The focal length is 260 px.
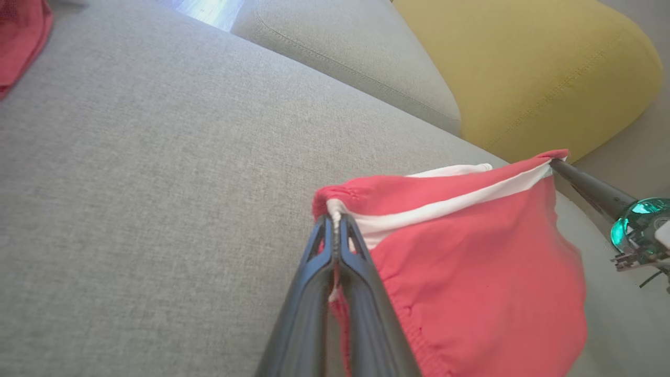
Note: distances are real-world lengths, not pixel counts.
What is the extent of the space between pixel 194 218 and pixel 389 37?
69.2cm

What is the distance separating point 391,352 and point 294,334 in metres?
0.022

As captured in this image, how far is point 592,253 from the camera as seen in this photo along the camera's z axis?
404 millimetres

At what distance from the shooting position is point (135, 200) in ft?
0.429

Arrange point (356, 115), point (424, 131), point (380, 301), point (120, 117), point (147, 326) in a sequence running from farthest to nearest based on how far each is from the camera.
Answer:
point (424, 131)
point (356, 115)
point (120, 117)
point (147, 326)
point (380, 301)

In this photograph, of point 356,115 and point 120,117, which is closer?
point 120,117

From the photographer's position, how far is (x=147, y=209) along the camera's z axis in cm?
13.1

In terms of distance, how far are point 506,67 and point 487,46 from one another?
0.373ft

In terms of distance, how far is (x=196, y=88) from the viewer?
7.86 inches

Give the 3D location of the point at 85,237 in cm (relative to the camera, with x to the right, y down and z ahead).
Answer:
(-11.5, 1.7, 11.2)

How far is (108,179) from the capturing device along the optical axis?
131 mm

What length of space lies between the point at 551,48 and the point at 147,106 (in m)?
0.756

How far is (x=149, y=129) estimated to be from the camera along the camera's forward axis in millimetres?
159

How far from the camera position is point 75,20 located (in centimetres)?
19.0

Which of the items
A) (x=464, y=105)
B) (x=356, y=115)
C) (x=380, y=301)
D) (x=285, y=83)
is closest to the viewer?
(x=380, y=301)

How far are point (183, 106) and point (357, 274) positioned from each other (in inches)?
7.14

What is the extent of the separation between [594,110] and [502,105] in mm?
190

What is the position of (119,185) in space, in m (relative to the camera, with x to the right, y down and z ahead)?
(-0.114, -0.008, 0.131)

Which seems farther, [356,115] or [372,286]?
[356,115]

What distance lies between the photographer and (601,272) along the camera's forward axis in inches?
14.83

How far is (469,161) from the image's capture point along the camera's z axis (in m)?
0.361

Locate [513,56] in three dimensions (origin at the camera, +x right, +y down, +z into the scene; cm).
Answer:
(43.9, -35.6, 61.2)

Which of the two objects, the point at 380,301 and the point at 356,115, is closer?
the point at 380,301
